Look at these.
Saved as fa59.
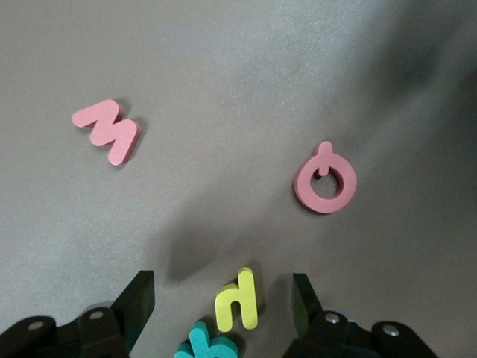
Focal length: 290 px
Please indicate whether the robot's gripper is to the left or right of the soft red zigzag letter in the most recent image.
Right

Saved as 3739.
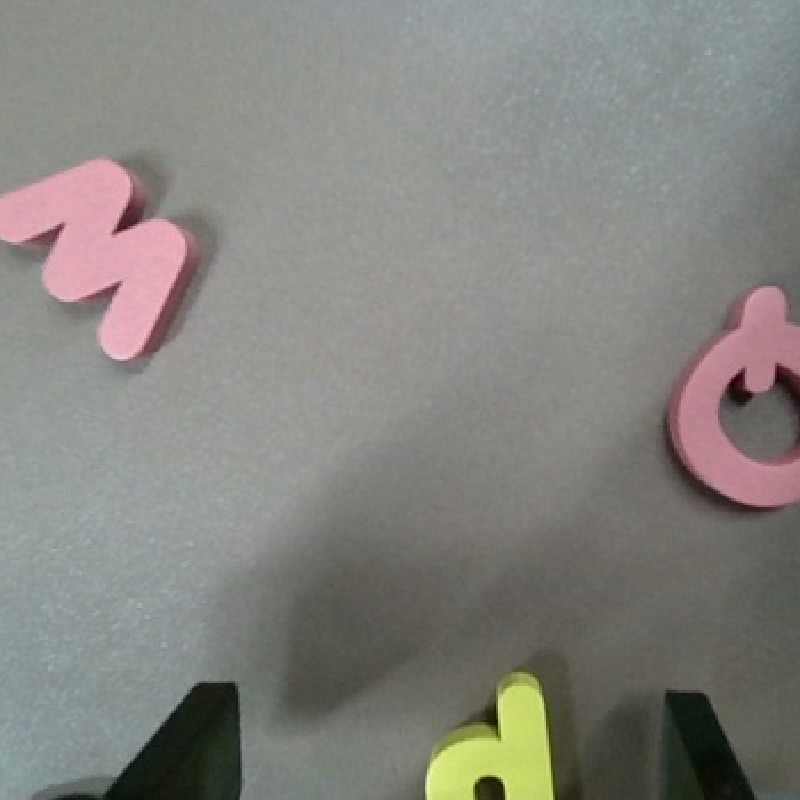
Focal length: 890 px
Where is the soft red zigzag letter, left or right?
Left

